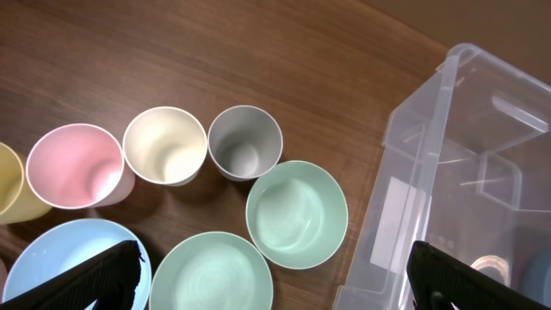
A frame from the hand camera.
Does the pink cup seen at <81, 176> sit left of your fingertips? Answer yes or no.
yes
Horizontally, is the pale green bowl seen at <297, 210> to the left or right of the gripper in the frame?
right
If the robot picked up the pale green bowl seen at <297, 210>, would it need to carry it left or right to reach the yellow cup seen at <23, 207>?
left
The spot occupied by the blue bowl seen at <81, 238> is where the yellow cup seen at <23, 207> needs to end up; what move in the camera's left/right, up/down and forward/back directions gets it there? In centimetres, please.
1.5 right, 4.2 down, 5.0 forward
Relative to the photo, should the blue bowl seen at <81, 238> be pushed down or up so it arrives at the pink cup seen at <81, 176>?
up
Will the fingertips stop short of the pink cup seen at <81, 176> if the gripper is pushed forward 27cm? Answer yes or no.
no
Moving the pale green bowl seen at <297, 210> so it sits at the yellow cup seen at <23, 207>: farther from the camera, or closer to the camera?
closer
